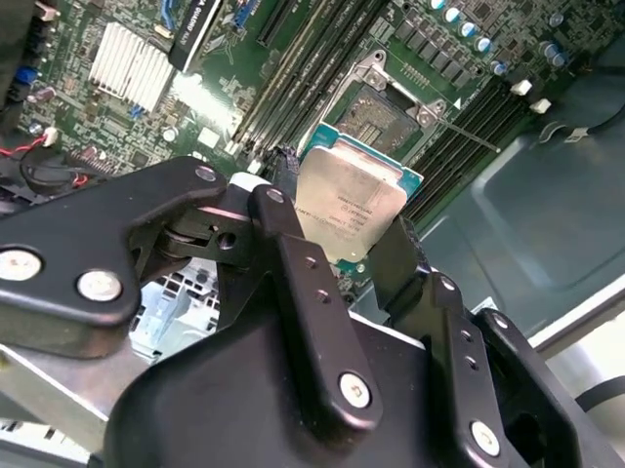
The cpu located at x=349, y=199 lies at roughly 149 mm from the camera.
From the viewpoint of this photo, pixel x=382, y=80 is 262 mm away.
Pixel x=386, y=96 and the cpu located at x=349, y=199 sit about 150 mm from each other.
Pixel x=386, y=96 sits 268 mm from the camera.
